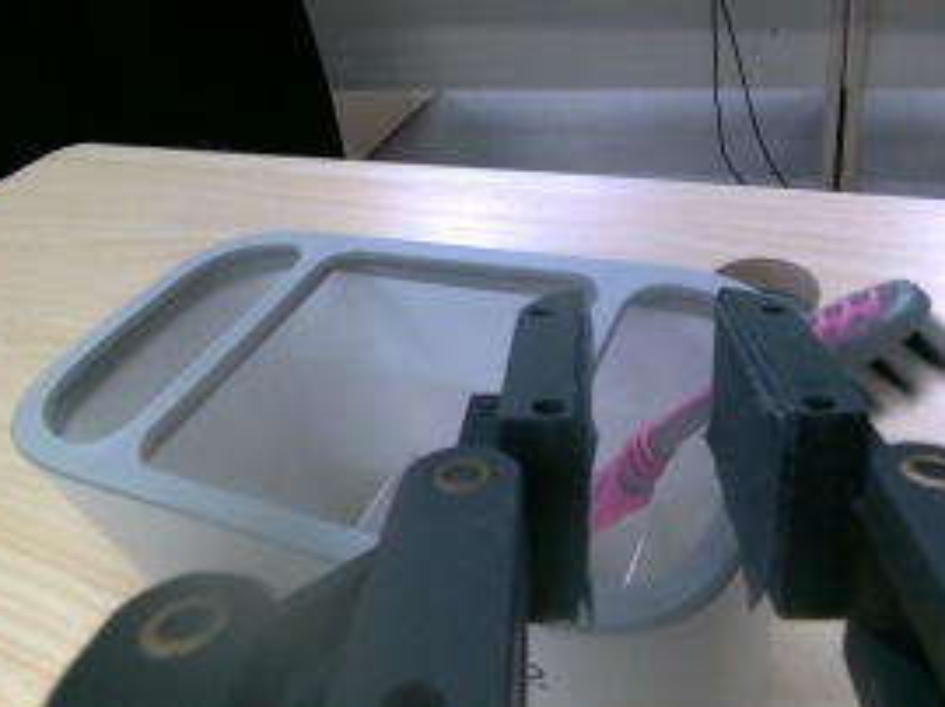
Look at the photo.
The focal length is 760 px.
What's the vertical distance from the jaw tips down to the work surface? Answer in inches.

5.2

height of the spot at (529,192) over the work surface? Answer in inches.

0.0

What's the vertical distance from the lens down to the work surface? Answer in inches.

8.2

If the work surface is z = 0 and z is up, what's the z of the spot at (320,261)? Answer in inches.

4.5

